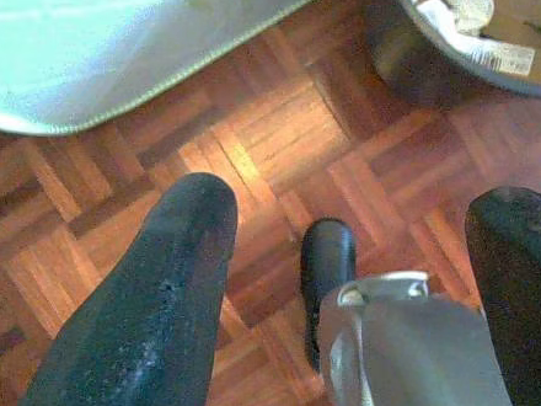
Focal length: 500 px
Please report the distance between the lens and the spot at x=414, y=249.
641 millimetres
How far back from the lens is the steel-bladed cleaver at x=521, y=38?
I'd need a view that shows the steel-bladed cleaver, and this one doesn't.
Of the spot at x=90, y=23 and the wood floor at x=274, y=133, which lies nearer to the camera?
the spot at x=90, y=23
